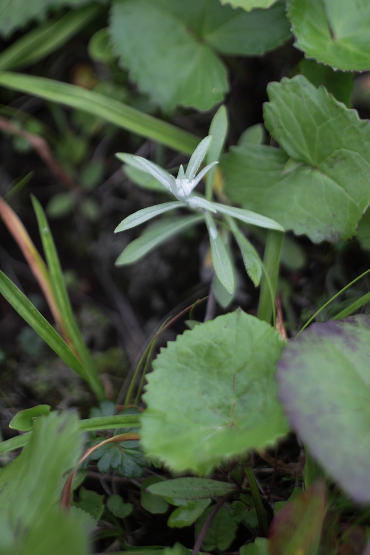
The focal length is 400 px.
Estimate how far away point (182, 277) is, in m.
0.233
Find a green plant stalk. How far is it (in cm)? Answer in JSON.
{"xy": [270, 275], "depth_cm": 17.0}
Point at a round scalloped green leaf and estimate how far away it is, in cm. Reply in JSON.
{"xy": [214, 394], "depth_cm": 13.5}
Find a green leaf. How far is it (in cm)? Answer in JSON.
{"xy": [64, 299], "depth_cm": 17.9}
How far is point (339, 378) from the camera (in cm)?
12.6
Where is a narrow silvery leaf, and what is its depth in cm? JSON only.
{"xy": [155, 237], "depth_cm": 17.4}
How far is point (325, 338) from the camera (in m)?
0.133
